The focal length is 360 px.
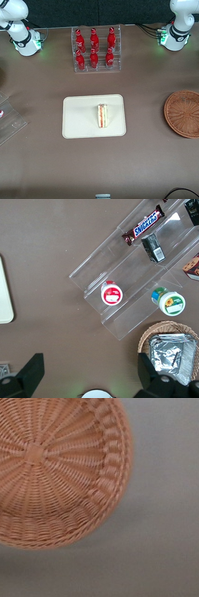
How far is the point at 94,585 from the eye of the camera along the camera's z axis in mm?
651

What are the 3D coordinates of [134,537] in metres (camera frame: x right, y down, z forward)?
(0.059, 0.069, 0.640)

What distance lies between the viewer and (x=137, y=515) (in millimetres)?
633

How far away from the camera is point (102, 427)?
1.866ft

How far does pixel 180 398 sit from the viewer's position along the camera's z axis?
1.973 feet

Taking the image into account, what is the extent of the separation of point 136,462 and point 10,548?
0.260 m

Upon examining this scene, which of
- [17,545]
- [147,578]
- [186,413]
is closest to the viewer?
[17,545]

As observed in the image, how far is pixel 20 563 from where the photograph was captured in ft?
2.059

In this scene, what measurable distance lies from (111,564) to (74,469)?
186 mm

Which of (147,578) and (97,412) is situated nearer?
(97,412)

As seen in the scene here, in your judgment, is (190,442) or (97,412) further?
(190,442)

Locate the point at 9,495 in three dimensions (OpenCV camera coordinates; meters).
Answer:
(-0.149, -0.004, 0.587)

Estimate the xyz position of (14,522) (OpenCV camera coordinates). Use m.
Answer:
(-0.141, 0.041, 0.585)

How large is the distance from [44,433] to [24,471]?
0.226 feet

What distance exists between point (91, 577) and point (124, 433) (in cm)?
26.1

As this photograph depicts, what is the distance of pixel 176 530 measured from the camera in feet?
2.120

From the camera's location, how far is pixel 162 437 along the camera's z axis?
61.0cm

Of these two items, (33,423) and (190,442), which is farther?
(190,442)

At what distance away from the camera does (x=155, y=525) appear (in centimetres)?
64.0

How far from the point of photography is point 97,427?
575mm

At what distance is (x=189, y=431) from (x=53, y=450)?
0.720 ft

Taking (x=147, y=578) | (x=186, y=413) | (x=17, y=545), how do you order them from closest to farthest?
(x=17, y=545) → (x=186, y=413) → (x=147, y=578)

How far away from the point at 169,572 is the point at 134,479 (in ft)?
0.596
